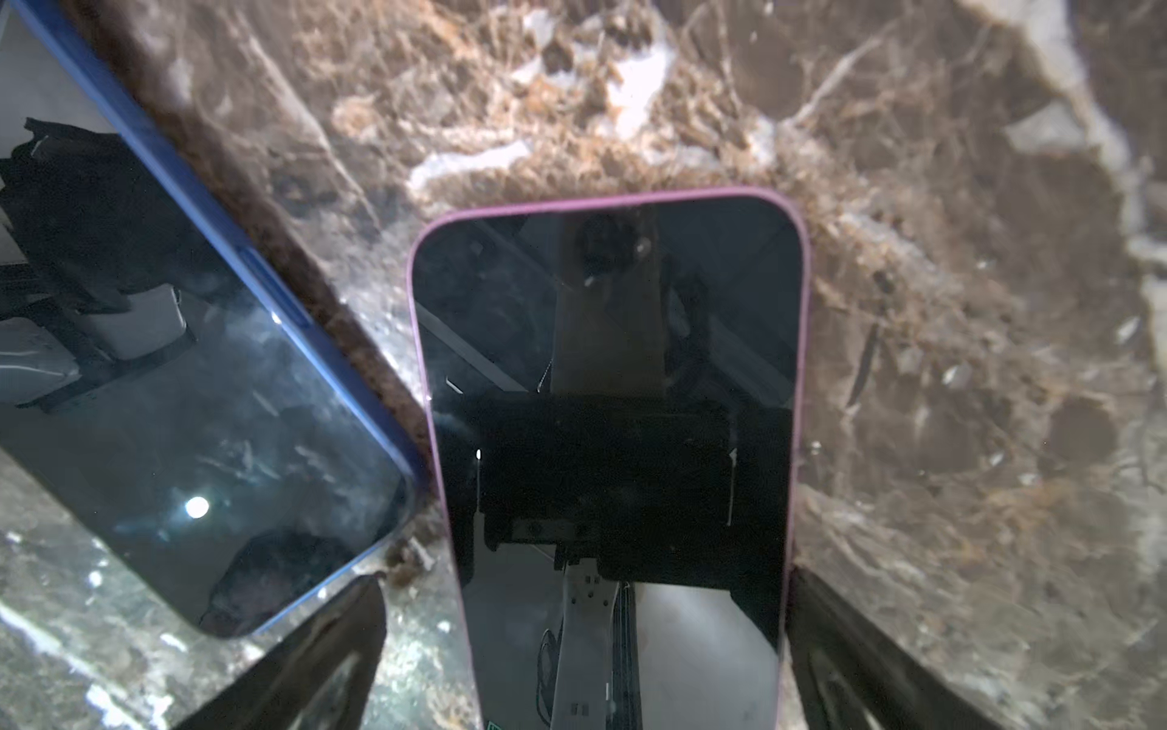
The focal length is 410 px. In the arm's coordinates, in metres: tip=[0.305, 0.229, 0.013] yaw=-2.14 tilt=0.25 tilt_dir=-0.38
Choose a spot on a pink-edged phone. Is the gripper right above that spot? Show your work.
Pink-edged phone: pixel (606, 442)
Spot straight below the gripper: (579, 594)
Offset right in the image ~ 0.006 m
Offset up in the image ~ 0.036 m
Image right, in the arm's axes = (cos(yaw), sin(yaw)) = (cos(-2.14), sin(-2.14)) = (-0.539, -0.842)
Image up, in the arm's axes = (-sin(yaw), cos(yaw)) = (0.842, -0.539)
Move = offset right * image right + offset up * image up = 0.006 * (-0.539, -0.842) + 0.036 * (0.842, -0.539) = (0.027, -0.024) m
Goal = tip + move = (0.305, 0.229) + (0.027, -0.024) = (0.332, 0.205) m
Distance to move = sqrt(0.027**2 + (-0.024)**2) = 0.036 m
Lined up (within 0.02 m)? 0.036 >= 0.02, so no
